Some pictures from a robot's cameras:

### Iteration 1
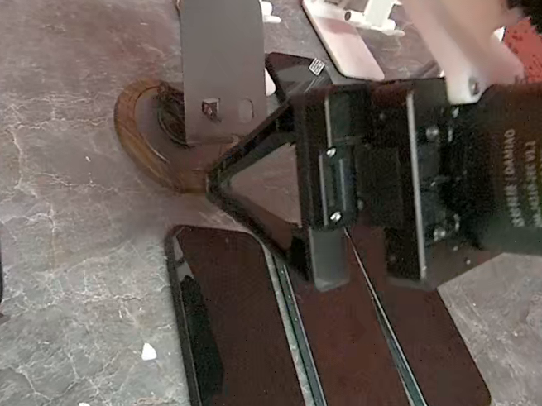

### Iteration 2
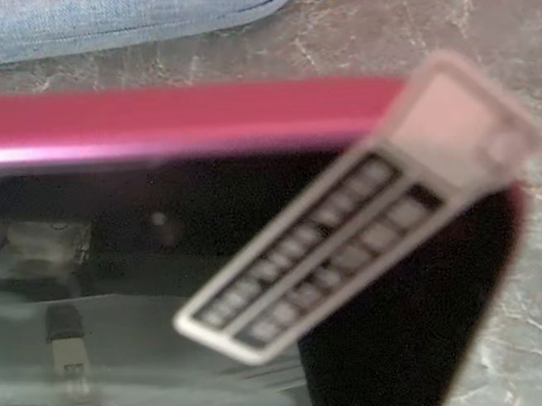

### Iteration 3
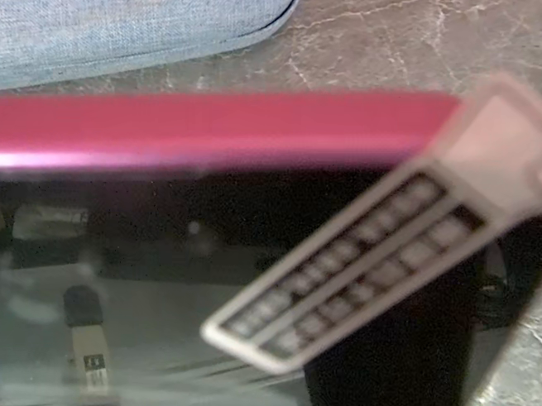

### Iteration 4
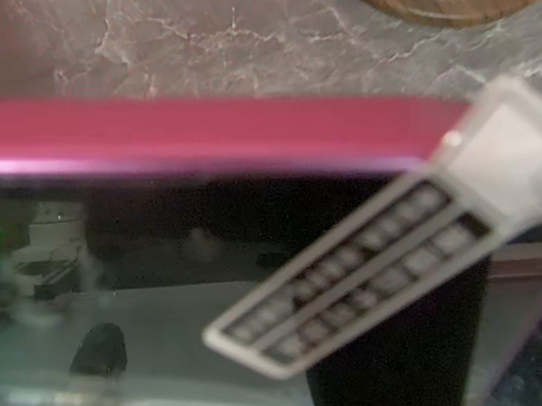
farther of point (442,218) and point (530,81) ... point (530,81)
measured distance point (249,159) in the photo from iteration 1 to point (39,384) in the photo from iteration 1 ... 145 mm
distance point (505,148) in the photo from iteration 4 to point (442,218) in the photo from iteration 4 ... 6 mm
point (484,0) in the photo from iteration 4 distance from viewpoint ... 205 mm
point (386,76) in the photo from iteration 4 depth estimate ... 206 mm
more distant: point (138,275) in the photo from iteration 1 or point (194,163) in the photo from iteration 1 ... point (194,163) in the photo from iteration 1
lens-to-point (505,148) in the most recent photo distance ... 42 mm
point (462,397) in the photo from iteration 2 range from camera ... 181 mm
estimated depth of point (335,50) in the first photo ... 613 mm
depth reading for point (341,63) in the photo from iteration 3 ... 210 mm
